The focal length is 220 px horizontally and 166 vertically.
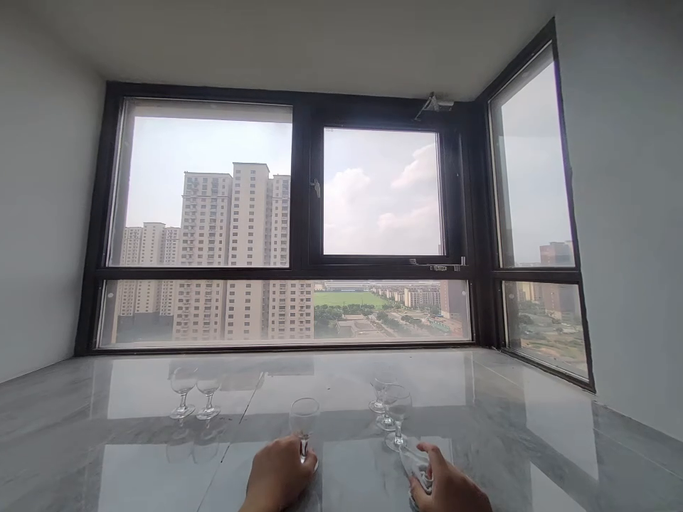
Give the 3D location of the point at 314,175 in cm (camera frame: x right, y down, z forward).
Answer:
(-13.3, -51.3, 105.1)

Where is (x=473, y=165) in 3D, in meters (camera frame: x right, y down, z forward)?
(0.634, -0.581, 1.111)

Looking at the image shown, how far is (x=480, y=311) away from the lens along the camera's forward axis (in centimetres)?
108.9

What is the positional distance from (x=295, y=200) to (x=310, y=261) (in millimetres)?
369

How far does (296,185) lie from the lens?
3.264ft

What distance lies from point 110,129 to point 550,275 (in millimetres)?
2143

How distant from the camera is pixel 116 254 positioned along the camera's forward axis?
991mm

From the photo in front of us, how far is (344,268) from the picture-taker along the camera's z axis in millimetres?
1051

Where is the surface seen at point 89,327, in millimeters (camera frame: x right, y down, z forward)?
(-1137, 430, 922)

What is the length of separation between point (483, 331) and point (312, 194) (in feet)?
3.828

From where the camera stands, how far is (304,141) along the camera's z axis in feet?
3.292

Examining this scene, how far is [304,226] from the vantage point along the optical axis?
1001 mm

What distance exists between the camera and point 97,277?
941 mm

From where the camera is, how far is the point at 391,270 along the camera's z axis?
3.563 ft

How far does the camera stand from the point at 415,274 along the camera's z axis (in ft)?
3.555

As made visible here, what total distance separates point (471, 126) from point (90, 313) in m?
2.113
